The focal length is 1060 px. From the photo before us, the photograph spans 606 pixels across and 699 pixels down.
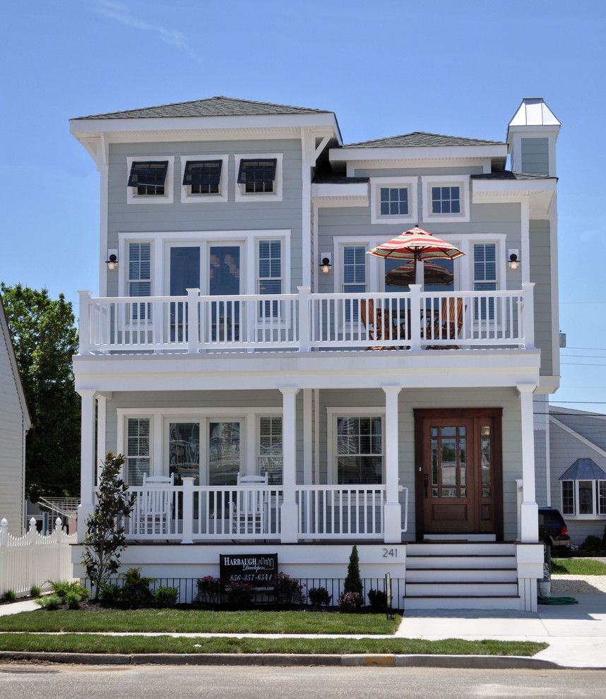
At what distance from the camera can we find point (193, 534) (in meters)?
17.5

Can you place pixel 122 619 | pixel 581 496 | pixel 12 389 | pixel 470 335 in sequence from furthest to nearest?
pixel 581 496
pixel 12 389
pixel 470 335
pixel 122 619

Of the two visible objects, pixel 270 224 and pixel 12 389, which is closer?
pixel 270 224

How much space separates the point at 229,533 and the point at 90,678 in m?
7.37

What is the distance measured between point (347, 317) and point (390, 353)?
3075 millimetres

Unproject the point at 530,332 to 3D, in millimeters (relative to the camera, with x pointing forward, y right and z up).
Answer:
(17469, 3752, 285)

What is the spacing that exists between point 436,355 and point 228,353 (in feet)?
11.4

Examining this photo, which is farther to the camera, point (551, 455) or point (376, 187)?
point (551, 455)

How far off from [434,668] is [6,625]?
5.87m

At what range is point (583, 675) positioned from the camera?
11500 millimetres

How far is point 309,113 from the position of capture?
19.6 meters

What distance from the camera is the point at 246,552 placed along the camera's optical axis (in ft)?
55.8

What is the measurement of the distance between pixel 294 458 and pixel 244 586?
2.28 m

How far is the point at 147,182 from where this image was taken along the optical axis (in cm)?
2008

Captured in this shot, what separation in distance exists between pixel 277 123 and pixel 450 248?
13.8 ft

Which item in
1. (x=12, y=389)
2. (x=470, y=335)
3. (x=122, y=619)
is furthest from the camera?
(x=12, y=389)

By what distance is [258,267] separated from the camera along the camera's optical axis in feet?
65.7

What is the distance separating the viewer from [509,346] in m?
19.7

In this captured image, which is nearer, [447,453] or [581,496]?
[447,453]

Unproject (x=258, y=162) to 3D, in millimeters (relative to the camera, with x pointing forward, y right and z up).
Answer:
(20094, -850, 3553)

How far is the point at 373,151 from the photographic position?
20.7 m

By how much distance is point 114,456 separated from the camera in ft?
57.5

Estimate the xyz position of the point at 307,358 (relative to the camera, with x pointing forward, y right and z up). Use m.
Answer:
(17.62, 0.08, -0.15)
